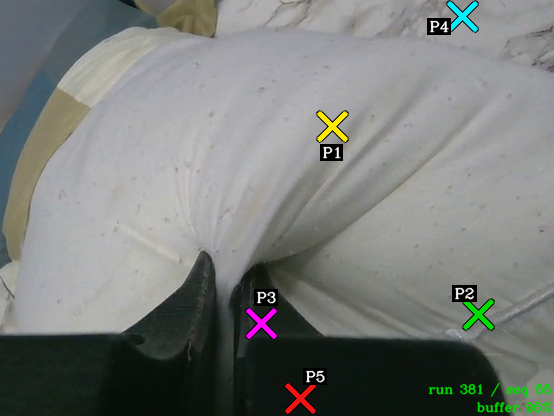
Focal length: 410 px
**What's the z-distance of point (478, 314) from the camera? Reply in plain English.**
About 13.1 centimetres.

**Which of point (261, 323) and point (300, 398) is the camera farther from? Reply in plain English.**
My answer is point (261, 323).

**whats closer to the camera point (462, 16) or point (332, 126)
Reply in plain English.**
Pretty sure it's point (332, 126).

